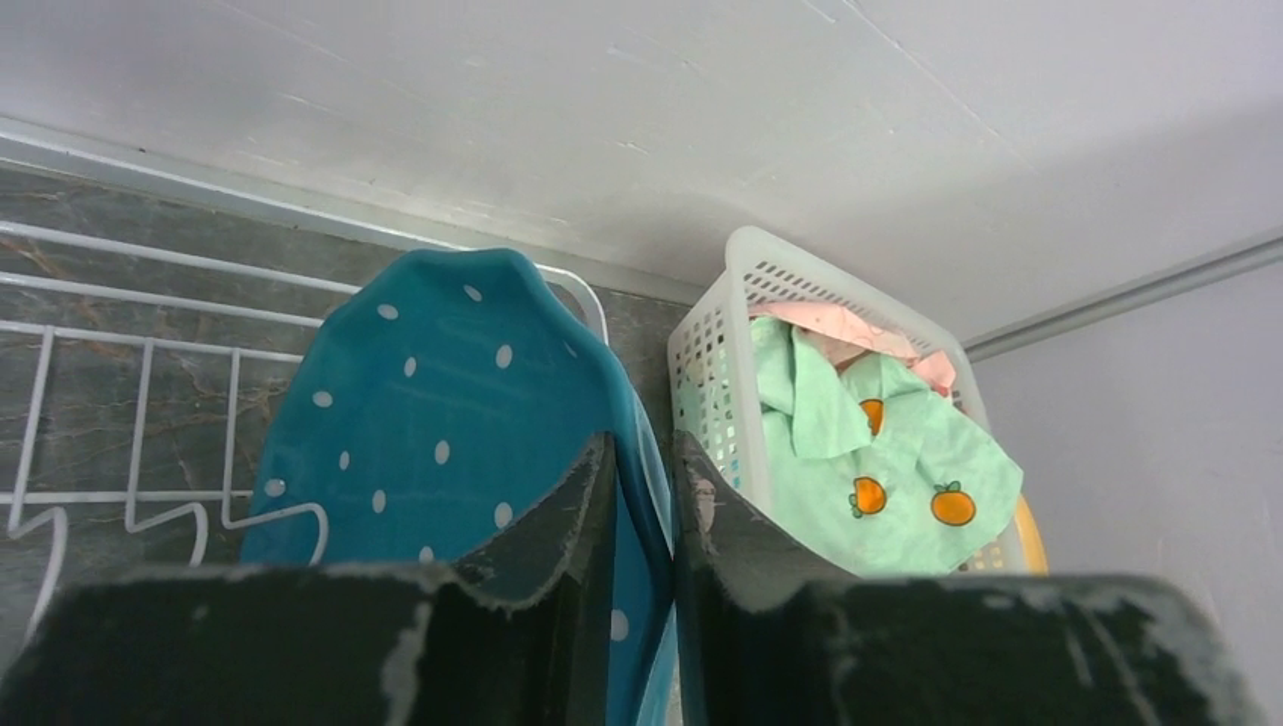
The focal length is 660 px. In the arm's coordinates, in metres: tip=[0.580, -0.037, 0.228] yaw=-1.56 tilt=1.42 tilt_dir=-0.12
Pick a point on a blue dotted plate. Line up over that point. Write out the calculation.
Blue dotted plate: at (441, 410)
Where the gripper would land: (343, 582)
Offset right in the image ≈ -0.025 m, ignoring height (the point only appears right of the landing spot because of the viewpoint)
Offset up in the image ≈ 0.024 m
Image right, in the arm's axes = (cos(yaw), sin(yaw)) = (cos(-1.56), sin(-1.56)) = (0.011, -1.000)
Image up, in the arm's axes = (-sin(yaw), cos(yaw)) = (1.000, 0.011)
Move = offset right * image right + offset up * image up = -0.025 * (0.011, -1.000) + 0.024 * (1.000, 0.011) = (0.024, 0.025) m
Target = tip + move = (0.580, -0.037) + (0.024, 0.025) = (0.604, -0.012) m
Length of the move = sqrt(0.024^2 + 0.025^2) = 0.035 m
Lined up to begin with (within 0.02 m)? 0.035 >= 0.02, so no
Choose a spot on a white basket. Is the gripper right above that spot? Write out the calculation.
White basket: at (711, 365)
Where the gripper would land: (343, 582)
Offset right in the image ≈ 0.182 m
Offset up in the image ≈ 0.147 m
Image right, in the arm's axes = (cos(yaw), sin(yaw)) = (cos(-1.56), sin(-1.56)) = (0.011, -1.000)
Image up, in the arm's axes = (-sin(yaw), cos(yaw)) = (1.000, 0.011)
Move = offset right * image right + offset up * image up = 0.182 * (0.011, -1.000) + 0.147 * (1.000, 0.011) = (0.149, -0.180) m
Target = tip + move = (0.580, -0.037) + (0.149, -0.180) = (0.729, -0.217) m
Length of the move = sqrt(0.149^2 + (-0.180)^2) = 0.234 m
Lined up (within 0.02 m)? 0.234 >= 0.02, so no
